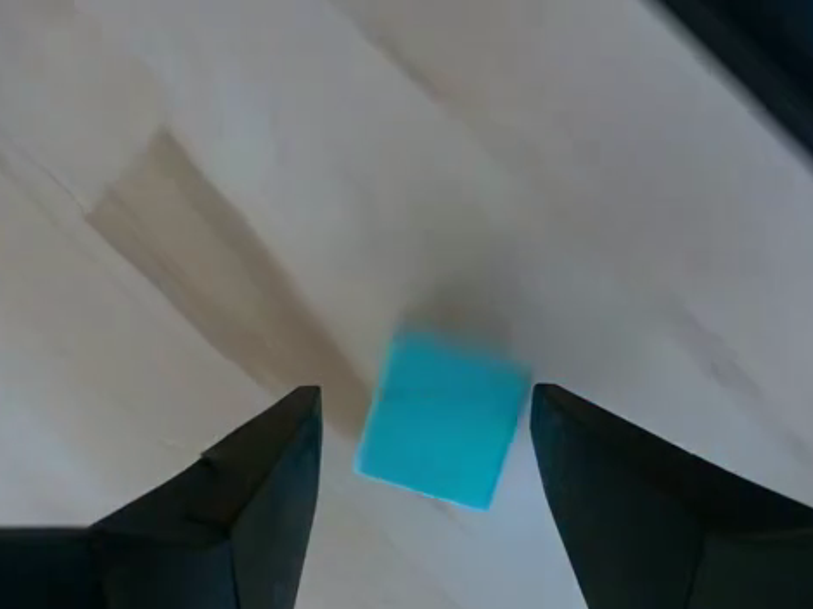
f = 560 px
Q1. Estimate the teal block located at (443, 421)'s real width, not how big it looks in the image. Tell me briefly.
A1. I'd say 31 mm.

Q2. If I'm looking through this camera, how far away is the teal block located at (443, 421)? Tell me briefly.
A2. I'd estimate 116 mm.

